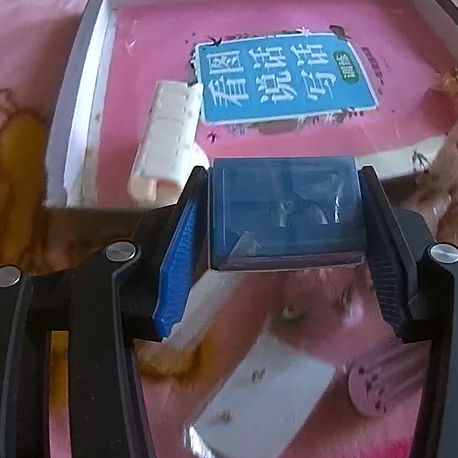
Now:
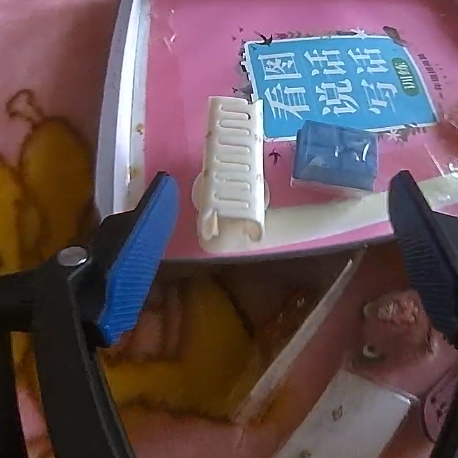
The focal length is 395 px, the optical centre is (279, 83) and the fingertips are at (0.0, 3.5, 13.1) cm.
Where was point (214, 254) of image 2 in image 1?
[140, 208]
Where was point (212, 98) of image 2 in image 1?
[157, 84]
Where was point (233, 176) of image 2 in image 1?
[163, 143]
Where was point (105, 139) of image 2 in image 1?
[58, 118]
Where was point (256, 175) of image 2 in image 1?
[185, 145]
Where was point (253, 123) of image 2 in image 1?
[189, 102]
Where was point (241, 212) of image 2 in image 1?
[165, 172]
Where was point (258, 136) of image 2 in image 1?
[193, 114]
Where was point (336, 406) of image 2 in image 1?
[257, 367]
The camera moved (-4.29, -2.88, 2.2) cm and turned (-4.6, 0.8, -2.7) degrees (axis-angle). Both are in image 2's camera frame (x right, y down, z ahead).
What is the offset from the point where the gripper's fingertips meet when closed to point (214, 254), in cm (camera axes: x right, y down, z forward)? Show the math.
In image 1: (140, 208)
Lens distortion: large, but it has little effect on this depth
With the camera's turn undone = (140, 208) rotated by (4.6, -0.8, 2.7) degrees = (132, 168)
Parallax in y = 168 - 254 = -86 px
Pixels from centre = 168 - 83 = 85 px
Depth = (focal length * move down - pixels from centre * move ahead) / parallax = (395 * (-2.88) - 85 * 2.2) / (-86) = (-1137.6 - 187) / (-86) = -1324.6 / (-86) = 15.4 cm
Right of the camera ~ -2.8 cm
Down from the camera ~ 7.3 cm
Offset = (right, down, depth) - fingertips = (-2.8, 7.3, 15.4) - (0.0, 3.5, 13.1) = (-2.8, 3.8, 2.3) cm
Between the fingers? no
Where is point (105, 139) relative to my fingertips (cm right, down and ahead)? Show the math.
In image 1: (58, 118)
Lens distortion: large, but it has little effect on this depth
With the camera's turn undone = (58, 118) rotated by (4.6, -0.8, 2.7) degrees = (51, 76)
Parallax in y = 76 - 139 = -63 px
Pixels from centre = 76 - 83 = -7 px
Depth = (focal length * move down - pixels from centre * move ahead) / parallax = (395 * (-2.88) - (-7) * 2.2) / (-63) = (-1137.6 - (-15.4)) / (-63) = -1122.2 / (-63) = 17.8 cm
Right of the camera ~ -8.5 cm
Down from the camera ~ 2.8 cm
Offset = (right, down, depth) - fingertips = (-8.5, 2.8, 17.8) - (0.0, 3.5, 13.1) = (-8.5, -0.7, 4.7) cm
Between the fingers? no
